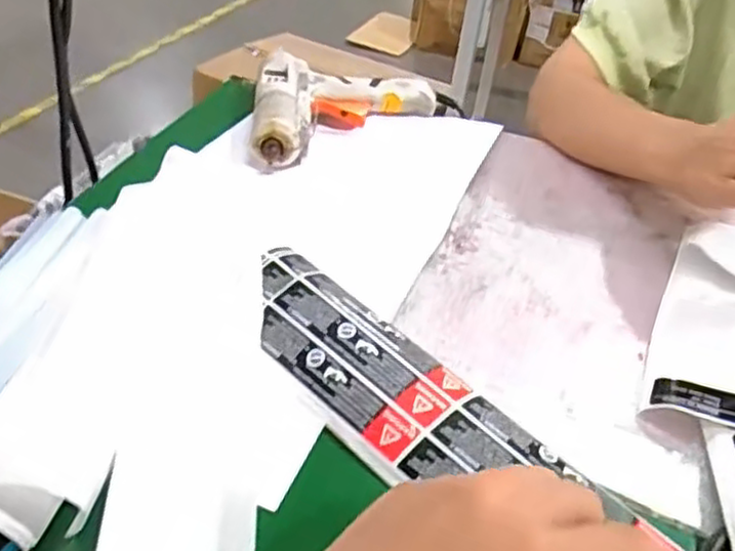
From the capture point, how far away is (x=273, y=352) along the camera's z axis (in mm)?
408

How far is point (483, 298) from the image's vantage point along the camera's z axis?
0.454 metres

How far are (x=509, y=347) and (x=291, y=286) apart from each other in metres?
0.131

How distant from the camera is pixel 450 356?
0.419 meters

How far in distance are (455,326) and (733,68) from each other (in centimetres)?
47.1

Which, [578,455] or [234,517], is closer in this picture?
[234,517]

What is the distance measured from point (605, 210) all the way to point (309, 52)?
1.986 m

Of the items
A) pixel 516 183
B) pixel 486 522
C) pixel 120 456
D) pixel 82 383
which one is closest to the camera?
pixel 486 522

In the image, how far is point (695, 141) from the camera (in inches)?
19.57

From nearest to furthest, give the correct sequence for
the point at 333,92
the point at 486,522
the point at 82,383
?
the point at 486,522
the point at 82,383
the point at 333,92

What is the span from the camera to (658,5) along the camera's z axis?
71.3cm

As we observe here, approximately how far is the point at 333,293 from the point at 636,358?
0.180 meters

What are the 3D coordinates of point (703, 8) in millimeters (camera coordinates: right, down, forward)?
(324, -257, 716)

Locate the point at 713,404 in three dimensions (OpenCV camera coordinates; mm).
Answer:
(180, 67, 386)

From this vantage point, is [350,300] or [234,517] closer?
[234,517]

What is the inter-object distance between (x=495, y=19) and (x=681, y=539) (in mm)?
1966

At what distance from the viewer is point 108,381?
1.229 feet

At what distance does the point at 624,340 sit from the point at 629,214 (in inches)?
6.43

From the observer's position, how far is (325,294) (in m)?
0.426

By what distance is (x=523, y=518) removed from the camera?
0.718ft

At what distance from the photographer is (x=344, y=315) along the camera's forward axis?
0.415m

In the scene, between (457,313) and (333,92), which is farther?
(333,92)

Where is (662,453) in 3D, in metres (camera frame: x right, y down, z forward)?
(0.152, 0.092, 0.382)
